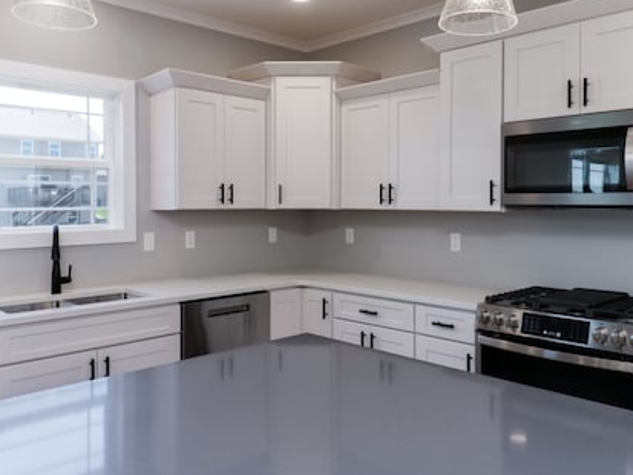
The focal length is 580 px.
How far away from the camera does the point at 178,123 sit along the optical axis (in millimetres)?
3447

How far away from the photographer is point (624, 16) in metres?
2.58

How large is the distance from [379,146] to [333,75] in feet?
1.89

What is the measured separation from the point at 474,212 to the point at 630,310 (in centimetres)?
116

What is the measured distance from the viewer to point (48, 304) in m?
3.10

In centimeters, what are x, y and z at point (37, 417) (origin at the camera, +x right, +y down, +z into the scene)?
(-57, 37, 118)

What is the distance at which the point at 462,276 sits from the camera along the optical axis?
3.67 m

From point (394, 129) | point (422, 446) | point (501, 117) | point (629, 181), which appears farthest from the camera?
point (394, 129)

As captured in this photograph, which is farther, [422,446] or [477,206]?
[477,206]

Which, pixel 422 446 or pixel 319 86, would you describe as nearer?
pixel 422 446

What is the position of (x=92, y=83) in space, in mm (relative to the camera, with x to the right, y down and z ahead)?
(-1319, -908, 3367)

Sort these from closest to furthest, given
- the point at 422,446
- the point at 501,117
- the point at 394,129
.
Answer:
the point at 422,446 < the point at 501,117 < the point at 394,129

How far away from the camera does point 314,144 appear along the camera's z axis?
385 cm

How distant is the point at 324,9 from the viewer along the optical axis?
3.74 m

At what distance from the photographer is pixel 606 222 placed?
3.04m

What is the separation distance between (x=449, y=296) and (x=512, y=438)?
2.08 meters

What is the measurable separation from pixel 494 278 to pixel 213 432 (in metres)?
2.69

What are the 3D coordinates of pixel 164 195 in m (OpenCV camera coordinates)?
(-0.94, -0.26, 3.56)

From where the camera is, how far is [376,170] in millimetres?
3710

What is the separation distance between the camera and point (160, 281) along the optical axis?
3.69 meters

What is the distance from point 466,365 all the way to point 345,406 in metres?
1.83

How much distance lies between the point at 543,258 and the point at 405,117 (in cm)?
115
